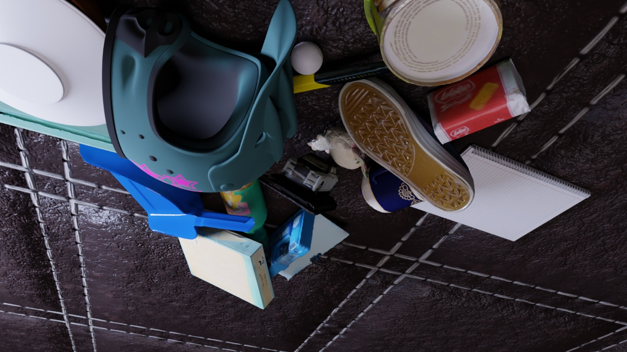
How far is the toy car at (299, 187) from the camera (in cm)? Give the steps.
Opposite edges: (273, 173), (332, 210)
Actual span ≈ 10.4 cm
Apparent span = sqrt((332 - 273)^2 + (210 - 173)^2) = 70 px
Focal length ≈ 450 px
Distance from the camera = focal length * actual span / apparent span = 450 * 10.4 / 70 = 66.9 cm
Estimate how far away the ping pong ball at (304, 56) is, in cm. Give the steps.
Opposite edges: (306, 41), (306, 75)
Actual span ≈ 4.2 cm
Apparent span = 75 - 41 = 34 px
Distance from the camera = focal length * actual span / apparent span = 450 * 4.2 / 34 = 55.6 cm
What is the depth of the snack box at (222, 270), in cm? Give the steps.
Opposite edges: (178, 239), (272, 286)
Actual span ≈ 19.8 cm
Apparent span = sqrt((272 - 178)^2 + (286 - 239)^2) = 105 px
Distance from the camera = focal length * actual span / apparent span = 450 * 19.8 / 105 = 84.9 cm
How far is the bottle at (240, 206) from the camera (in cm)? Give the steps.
Opposite edges: (243, 185), (264, 247)
Actual span ≈ 11.5 cm
Apparent span = sqrt((264 - 243)^2 + (247 - 185)^2) = 65 px
Distance from the camera = focal length * actual span / apparent span = 450 * 11.5 / 65 = 79.6 cm
